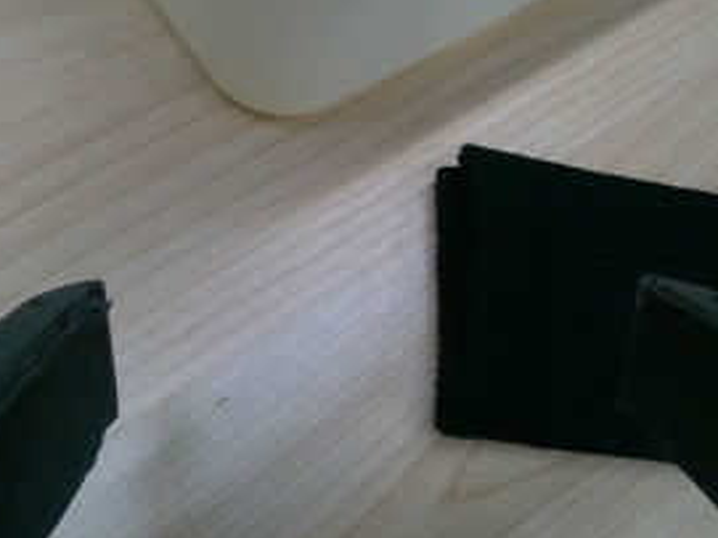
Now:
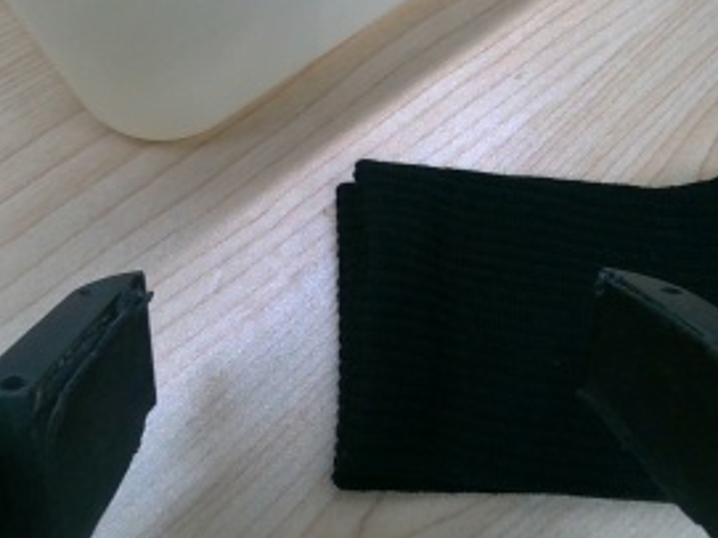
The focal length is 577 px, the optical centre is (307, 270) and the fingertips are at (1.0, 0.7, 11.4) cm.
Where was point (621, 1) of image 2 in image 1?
[679, 43]
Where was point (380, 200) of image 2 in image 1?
[486, 177]
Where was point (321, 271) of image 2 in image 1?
[420, 244]
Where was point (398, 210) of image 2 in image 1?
[503, 187]
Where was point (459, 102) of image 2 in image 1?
[540, 112]
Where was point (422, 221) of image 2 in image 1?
[517, 204]
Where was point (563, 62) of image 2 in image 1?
[629, 88]
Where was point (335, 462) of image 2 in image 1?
[436, 411]
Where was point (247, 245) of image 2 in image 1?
[352, 214]
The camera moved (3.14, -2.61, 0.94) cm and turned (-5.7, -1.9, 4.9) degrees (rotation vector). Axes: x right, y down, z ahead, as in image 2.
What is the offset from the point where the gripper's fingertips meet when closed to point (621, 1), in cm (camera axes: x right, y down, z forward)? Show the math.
Same point in image 1: (679, 43)
Lens distortion: small
Without the rotation = (679, 43) rotated by (5.7, 1.9, -4.9) degrees = (701, -67)
Parallax in x = 701 − 621 = 80 px
Pixels from centre = 701 − 307 = 394 px
Depth = (focal length × move right − pixels from centre × move ahead) ÷ parallax = (577 × 3.14 − 394 × 0.94) ÷ 80 = (1811.78 − 370.36) ÷ 80 = 1441.42 ÷ 80 = 18.0 cm
Right of the camera ≈ 9.9 cm
Down from the camera ≈ -8.5 cm
Offset = (right, down, depth) − fingertips = (9.9, -8.5, 18.0) − (1.0, 0.7, 11.4) = (8.9, -9.2, 6.6) cm
Is that point where the fingertips would close? no
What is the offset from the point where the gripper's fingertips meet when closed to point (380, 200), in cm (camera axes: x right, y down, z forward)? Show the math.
Same point in image 1: (486, 177)
Lens distortion: small
Without the rotation = (486, 177) rotated by (5.7, 1.9, -4.9) degrees = (500, 99)
Parallax in x = 500 − 380 = 120 px
Pixels from centre = 500 − 307 = 193 px
Depth = (focal length × move right − pixels from centre × move ahead) ÷ parallax = (577 × 3.14 − 193 × 0.94) ÷ 120 = (1811.78 − 181.42) ÷ 120 = 1630.36 ÷ 120 = 13.6 cm
Right of the camera = (x − centre x) × depth ÷ focal length = (380 − 307) × 13.6 ÷ 577 = 1.7 cm
Down from the camera = (y − centre y) × depth ÷ focal length = (200 − 270) × 13.6 ÷ 577 = -1.6 cm
Offset = (right, down, depth) − fingertips = (1.7, -1.6, 13.6) − (1.0, 0.7, 11.4) = (0.7, -2.3, 2.2) cm
Is that point where the fingertips would close? no
